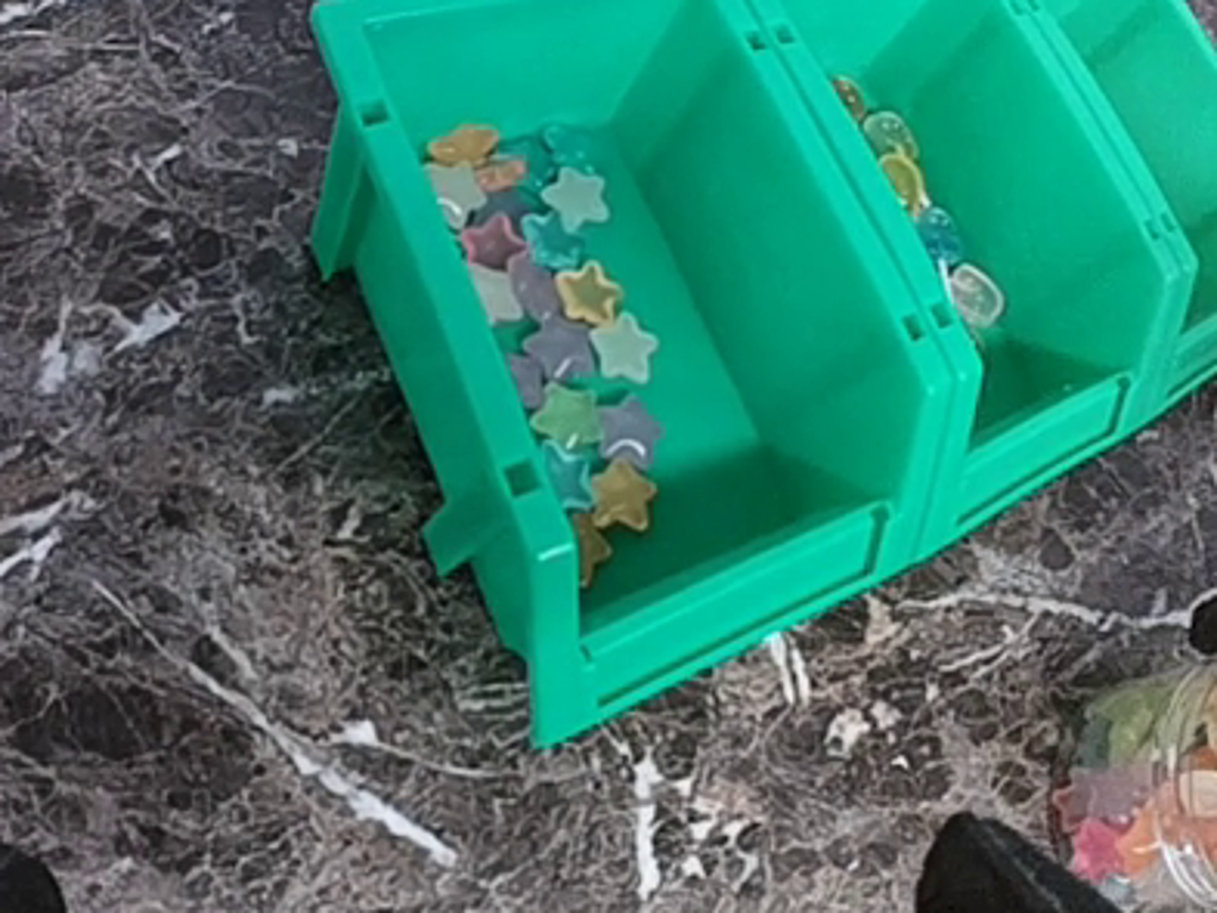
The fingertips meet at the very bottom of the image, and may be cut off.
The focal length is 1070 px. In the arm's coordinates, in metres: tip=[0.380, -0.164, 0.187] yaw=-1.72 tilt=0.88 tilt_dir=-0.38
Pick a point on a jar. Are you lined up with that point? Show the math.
Jar: at (1156, 834)
Going straight down, the gripper lands at: (312, 845)
Offset right in the image ≈ 0.243 m
Offset up in the image ≈ -0.021 m
Image right, in the arm's axes = (cos(yaw), sin(yaw)) = (cos(-1.72), sin(-1.72)) = (-0.149, -0.989)
Image up, in the arm's axes = (-sin(yaw), cos(yaw)) = (0.989, -0.149)
Move = offset right × image right + offset up × image up = 0.243 × (-0.149, -0.989) + (-0.021) × (0.989, -0.149) = (-0.057, -0.237) m
New position = tip + move = (0.380, -0.164) + (-0.057, -0.237) = (0.323, -0.401) m
Length of the move = √((-0.057)² + (-0.237)²) = 0.244 m
Lined up (within 0.02 m)? 0.244 ≥ 0.02, so no
